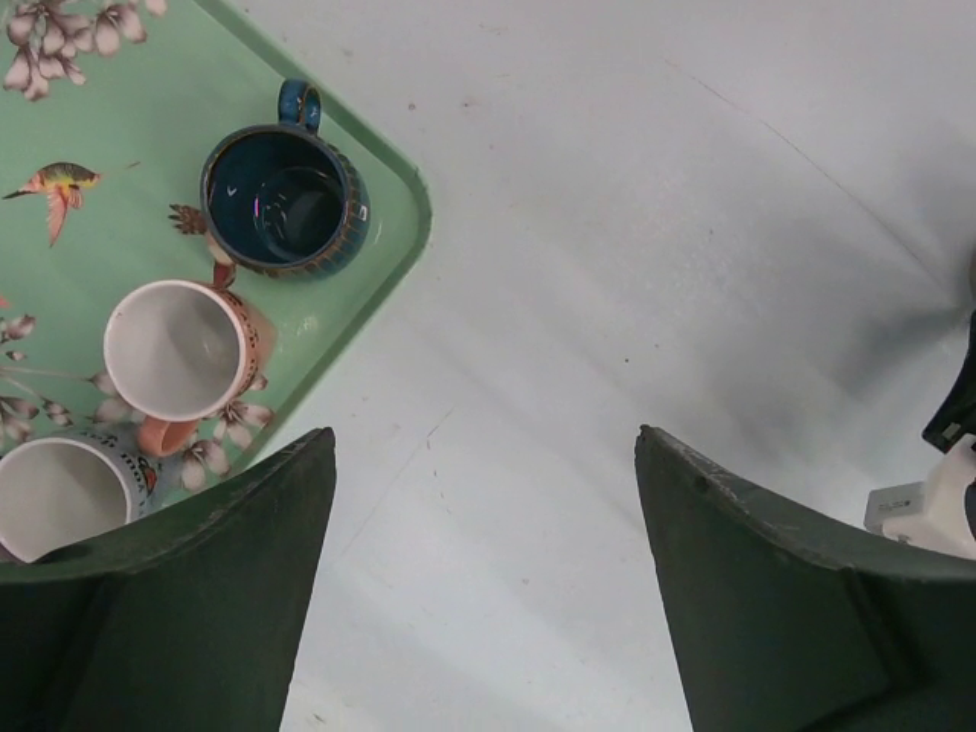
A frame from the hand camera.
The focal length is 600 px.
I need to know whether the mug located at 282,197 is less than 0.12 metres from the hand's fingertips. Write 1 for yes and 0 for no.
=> 0
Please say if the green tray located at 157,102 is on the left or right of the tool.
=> left
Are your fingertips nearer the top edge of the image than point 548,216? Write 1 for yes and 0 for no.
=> 0
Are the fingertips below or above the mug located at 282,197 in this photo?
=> below
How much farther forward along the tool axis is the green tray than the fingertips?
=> 0.274 metres
